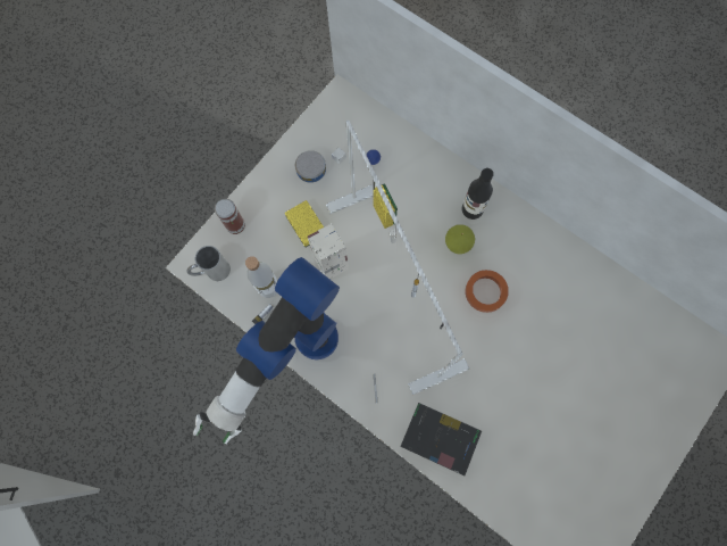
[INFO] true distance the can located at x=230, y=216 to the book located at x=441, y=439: 0.77 meters
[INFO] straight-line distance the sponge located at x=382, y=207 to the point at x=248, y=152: 1.46 meters
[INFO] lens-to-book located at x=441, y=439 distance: 1.51 meters
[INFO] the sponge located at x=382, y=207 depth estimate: 1.31 meters
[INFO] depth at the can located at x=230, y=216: 1.55 meters
